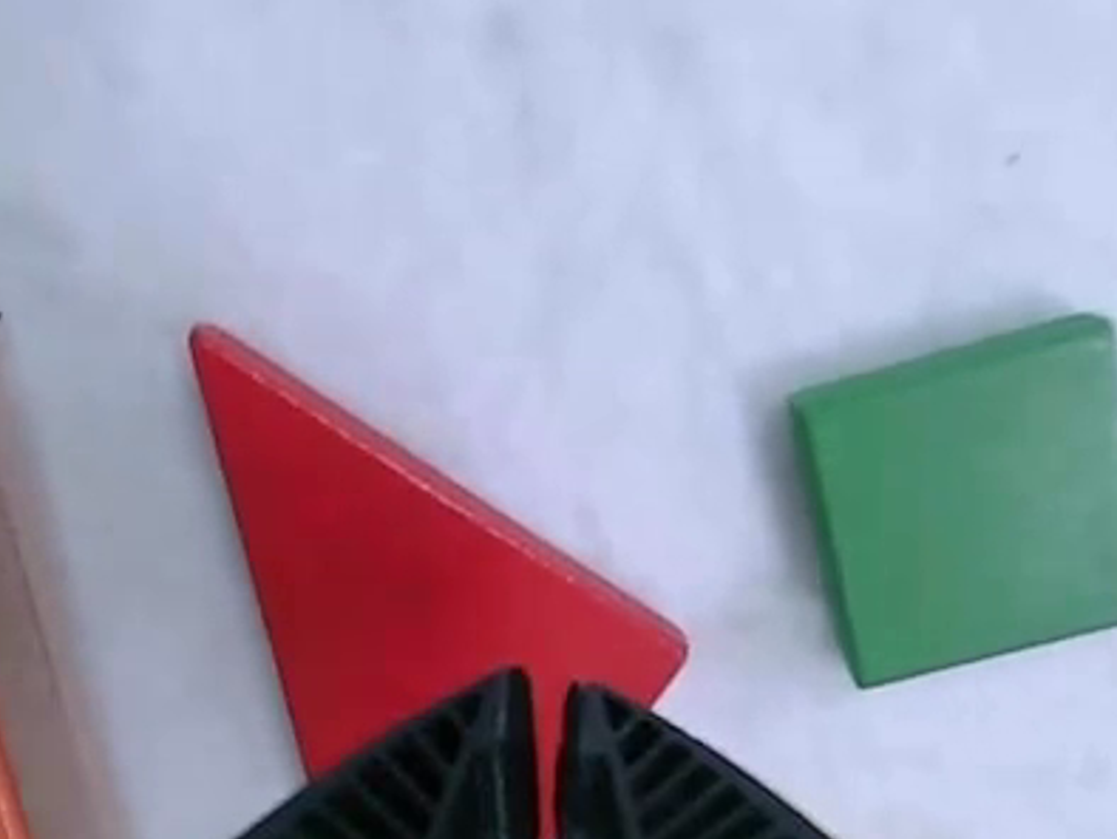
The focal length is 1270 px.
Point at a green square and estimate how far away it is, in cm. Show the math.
Location: (976, 497)
Edges: (943, 352), (1018, 651)
Size in the image = sqrt((1018 - 943)**2 + (651 - 352)**2) = 308 px
True size ~ 3.6 cm
Depth = focal length * true size / size in the image = 1270 * 3.6 / 308 = 14.8 cm
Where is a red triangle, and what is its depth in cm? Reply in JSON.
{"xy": [403, 568], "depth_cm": 14.9}
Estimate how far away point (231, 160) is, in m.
0.146
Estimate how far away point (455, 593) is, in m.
0.150
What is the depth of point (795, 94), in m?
0.143
